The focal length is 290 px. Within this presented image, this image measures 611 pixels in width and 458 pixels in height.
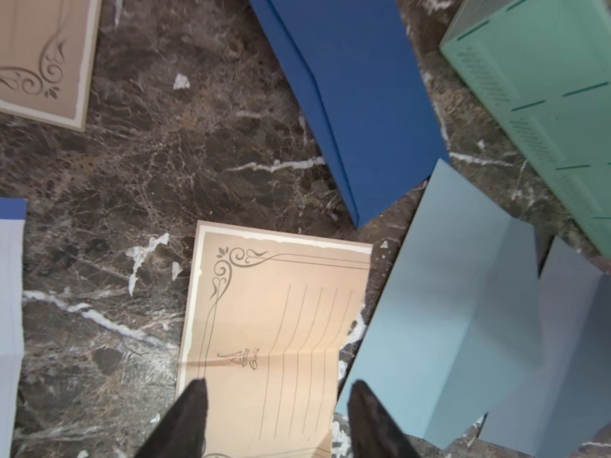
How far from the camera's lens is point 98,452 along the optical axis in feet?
0.554

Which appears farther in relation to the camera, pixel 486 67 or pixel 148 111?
pixel 486 67

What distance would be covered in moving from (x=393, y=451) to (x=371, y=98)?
0.706 ft

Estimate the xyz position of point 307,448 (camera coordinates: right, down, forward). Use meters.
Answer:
(0.000, 0.168, 0.232)

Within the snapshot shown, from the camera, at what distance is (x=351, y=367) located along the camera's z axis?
0.243 meters

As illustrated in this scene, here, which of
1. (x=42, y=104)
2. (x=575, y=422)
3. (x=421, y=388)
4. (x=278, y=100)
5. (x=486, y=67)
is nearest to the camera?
(x=42, y=104)

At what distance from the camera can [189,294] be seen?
0.176 m

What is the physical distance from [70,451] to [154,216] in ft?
0.485

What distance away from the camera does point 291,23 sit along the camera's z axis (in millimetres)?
198

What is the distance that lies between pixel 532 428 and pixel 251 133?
43.3 centimetres

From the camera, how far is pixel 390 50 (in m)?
0.232

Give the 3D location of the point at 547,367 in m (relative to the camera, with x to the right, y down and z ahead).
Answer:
(0.275, 0.149, 0.353)

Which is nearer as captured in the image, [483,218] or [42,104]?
[42,104]

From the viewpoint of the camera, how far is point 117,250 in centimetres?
16.6

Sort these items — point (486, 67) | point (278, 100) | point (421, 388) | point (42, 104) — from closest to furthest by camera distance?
point (42, 104), point (278, 100), point (486, 67), point (421, 388)

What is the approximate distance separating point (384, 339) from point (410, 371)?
0.045 m

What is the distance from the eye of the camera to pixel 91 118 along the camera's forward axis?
0.156 meters

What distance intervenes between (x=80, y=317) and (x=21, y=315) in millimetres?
29

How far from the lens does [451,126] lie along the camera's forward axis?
265mm

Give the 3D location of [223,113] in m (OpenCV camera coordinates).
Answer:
(-0.055, -0.071, 0.186)

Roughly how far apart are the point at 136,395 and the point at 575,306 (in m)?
0.465

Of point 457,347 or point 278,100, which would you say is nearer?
point 278,100

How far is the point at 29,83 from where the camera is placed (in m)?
0.141
